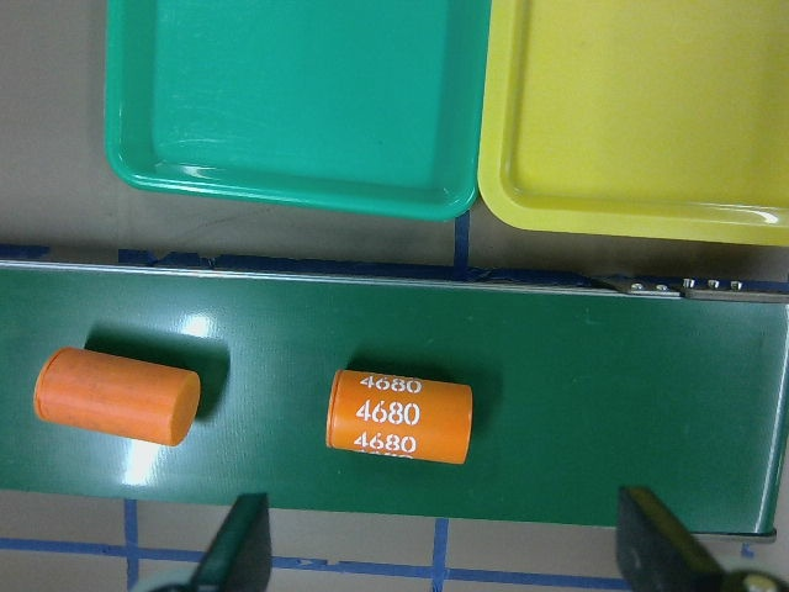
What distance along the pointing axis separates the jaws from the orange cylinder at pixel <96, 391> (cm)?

16.2cm.

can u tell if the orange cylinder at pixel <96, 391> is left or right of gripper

Left.

